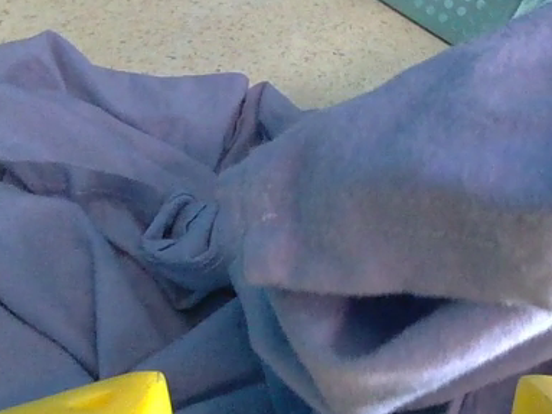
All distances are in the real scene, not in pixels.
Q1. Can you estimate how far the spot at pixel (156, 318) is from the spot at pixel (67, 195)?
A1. 83 mm

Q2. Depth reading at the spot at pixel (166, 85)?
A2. 402 mm

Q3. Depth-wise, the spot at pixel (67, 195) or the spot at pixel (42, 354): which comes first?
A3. the spot at pixel (42, 354)

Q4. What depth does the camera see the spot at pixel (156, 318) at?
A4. 265 mm

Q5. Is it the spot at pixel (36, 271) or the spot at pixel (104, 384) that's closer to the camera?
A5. the spot at pixel (104, 384)

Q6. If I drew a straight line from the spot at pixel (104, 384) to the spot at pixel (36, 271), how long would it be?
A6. 190 mm

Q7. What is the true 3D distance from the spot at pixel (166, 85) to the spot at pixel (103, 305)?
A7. 194 mm

